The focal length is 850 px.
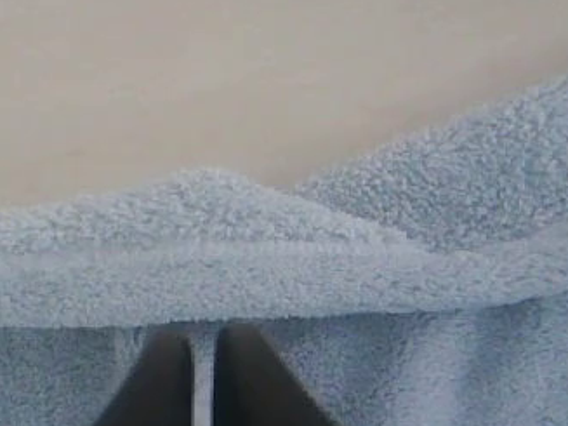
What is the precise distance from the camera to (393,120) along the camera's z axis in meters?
0.256

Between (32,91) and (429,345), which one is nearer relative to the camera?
(429,345)

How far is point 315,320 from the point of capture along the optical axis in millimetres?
236

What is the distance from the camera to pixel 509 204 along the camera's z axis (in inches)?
9.48

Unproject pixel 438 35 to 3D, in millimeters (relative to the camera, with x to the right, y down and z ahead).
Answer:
(46, -53, 263)

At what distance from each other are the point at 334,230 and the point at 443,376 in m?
0.047

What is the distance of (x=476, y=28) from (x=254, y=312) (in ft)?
0.370

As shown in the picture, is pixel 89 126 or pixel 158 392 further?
pixel 89 126

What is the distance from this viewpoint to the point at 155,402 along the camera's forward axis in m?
0.091

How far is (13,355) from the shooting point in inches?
9.54

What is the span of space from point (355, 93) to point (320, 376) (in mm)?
85

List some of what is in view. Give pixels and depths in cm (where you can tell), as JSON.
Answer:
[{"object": "cloth", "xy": [205, 338]}, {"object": "towel", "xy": [518, 397], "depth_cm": 22.7}]

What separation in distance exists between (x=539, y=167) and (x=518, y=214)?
0.049 ft

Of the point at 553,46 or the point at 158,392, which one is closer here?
the point at 158,392

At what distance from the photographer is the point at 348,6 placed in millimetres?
270

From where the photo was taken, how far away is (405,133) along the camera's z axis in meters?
0.255

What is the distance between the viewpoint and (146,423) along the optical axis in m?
0.087

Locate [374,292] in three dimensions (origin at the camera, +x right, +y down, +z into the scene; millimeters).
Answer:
(23, 20, 220)
